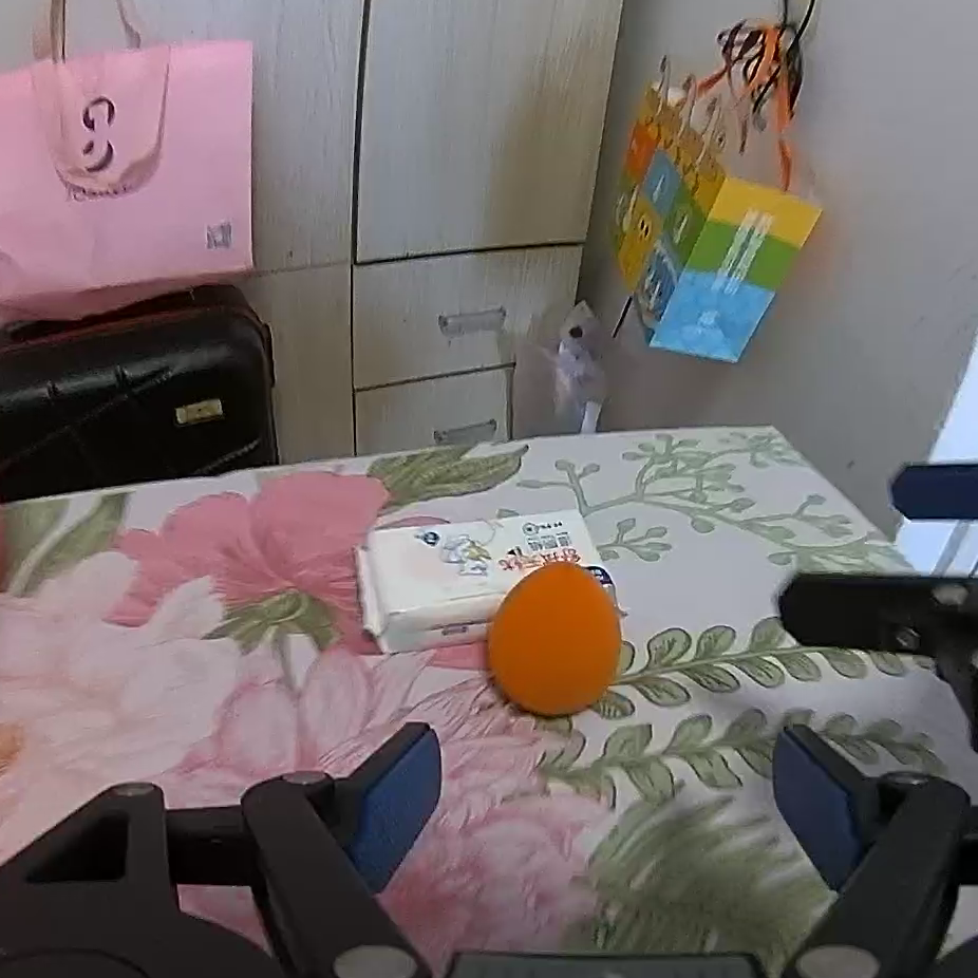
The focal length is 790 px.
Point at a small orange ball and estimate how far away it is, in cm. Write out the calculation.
Position in the image: (552, 643)
Edges: (504, 695), (607, 592)
Size in pixels = sqrt((607 - 504)^2 + (695 - 592)^2) = 146 px
Actual size: about 4.4 cm
Distance = focal length * actual size / size in pixels = 790 * 4.4 / 146 = 23.8 cm
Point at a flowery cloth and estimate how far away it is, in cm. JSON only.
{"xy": [177, 634], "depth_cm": 23.9}
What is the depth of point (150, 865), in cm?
7.0
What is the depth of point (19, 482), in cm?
61.8
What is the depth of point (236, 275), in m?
0.685
